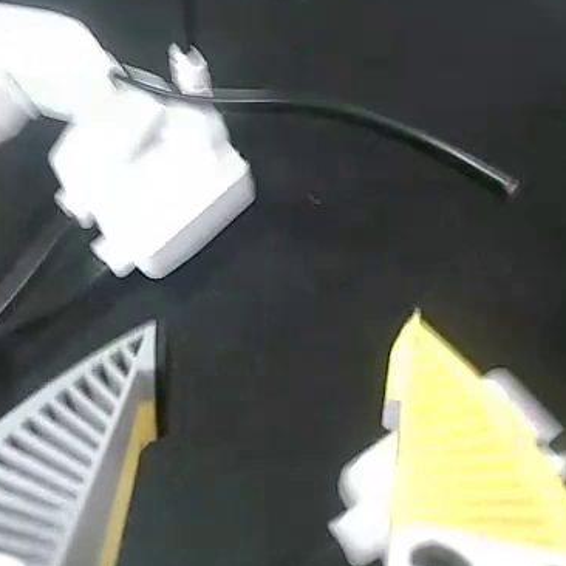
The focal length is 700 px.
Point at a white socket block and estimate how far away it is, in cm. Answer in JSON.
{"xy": [146, 173], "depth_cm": 23.7}
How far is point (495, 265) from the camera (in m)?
0.22
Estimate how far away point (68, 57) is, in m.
0.23
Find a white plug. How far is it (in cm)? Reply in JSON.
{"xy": [22, 81], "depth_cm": 24.4}
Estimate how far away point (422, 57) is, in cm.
27.6
